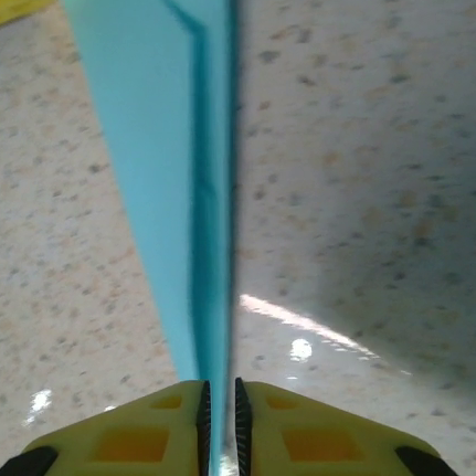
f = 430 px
[request] Can you confirm the jaws are lined up with the light blue paper plane to within 0.05 m? True or false?
[reply] false
